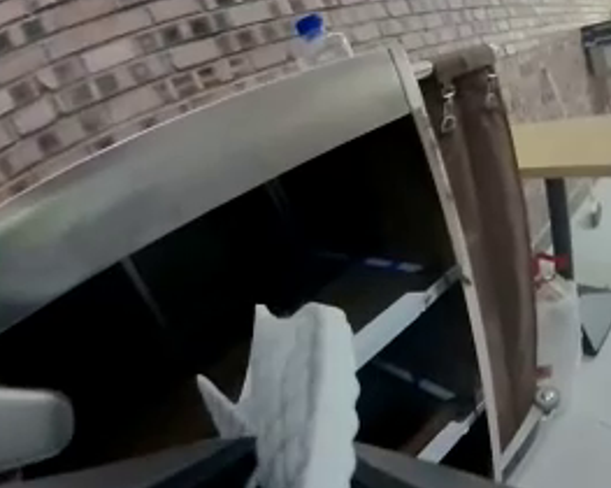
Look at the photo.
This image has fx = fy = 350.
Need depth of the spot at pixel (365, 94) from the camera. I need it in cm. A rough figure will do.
36 cm.
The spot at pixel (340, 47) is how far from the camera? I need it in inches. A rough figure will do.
15 in.
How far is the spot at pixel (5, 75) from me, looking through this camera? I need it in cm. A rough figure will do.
55 cm.
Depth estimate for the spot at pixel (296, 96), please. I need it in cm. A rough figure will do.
32 cm.
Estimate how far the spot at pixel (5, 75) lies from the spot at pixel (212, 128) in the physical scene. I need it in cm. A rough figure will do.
65 cm.
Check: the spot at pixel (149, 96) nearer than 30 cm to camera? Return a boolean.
False
